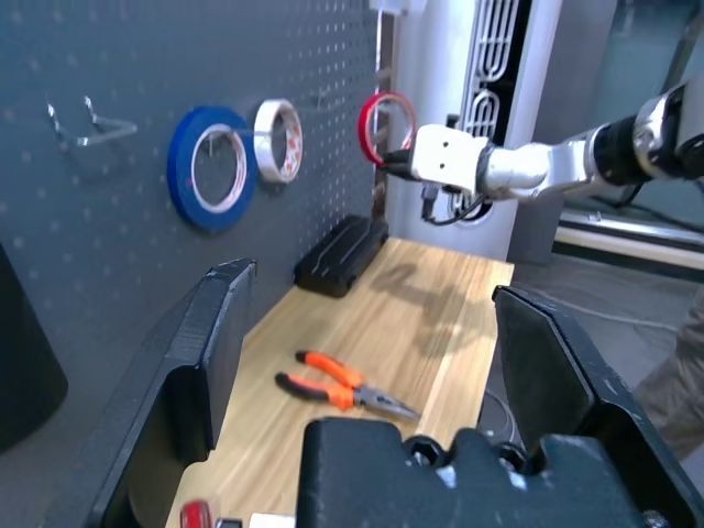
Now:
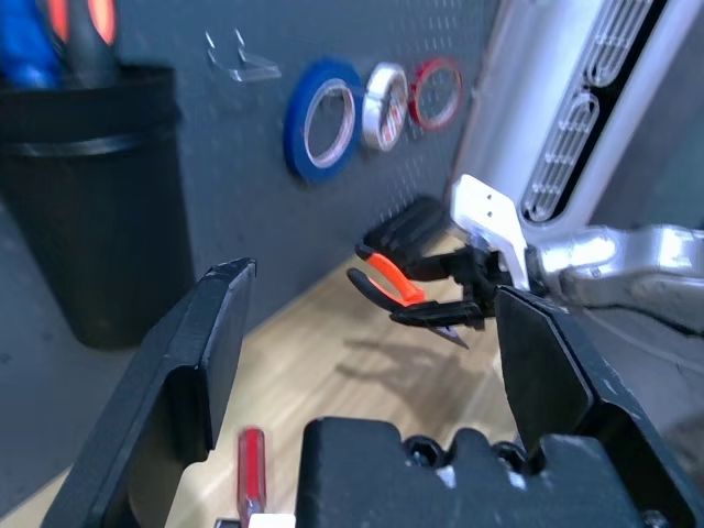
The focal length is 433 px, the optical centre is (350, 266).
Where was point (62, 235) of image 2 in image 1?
out of view
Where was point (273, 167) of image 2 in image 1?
[165, 223]
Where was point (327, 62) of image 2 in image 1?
[200, 109]
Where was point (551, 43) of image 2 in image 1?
[440, 49]
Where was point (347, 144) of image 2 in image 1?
[243, 184]
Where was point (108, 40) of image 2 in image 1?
out of view
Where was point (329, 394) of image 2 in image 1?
[277, 442]
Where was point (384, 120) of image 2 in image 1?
[284, 152]
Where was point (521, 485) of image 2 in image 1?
on the gripper
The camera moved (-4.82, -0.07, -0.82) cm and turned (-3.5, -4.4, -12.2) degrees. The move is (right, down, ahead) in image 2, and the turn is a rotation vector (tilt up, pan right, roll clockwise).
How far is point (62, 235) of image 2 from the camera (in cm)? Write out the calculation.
In image 1: out of view, so can't triangulate
Depth by eye ≈ 17.0 cm
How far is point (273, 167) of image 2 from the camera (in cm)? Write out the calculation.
In image 1: (165, 223)
Lens distortion: small
Corrected for the turn = (165, 223) rotated by (3.5, 4.4, 12.2) degrees = (217, 164)
Parallax in x = 217 - 273 = -56 px
Pixels from centre = 217 - 350 = -133 px
Depth = (focal length · move right - pixels from centre · move ahead) / parallax = (433 · (-4.82) - (-133) · (-0.82)) / (-56) = (-2087.06 - 109.06) / (-56) = -2196.12 / (-56) = 39.2 cm
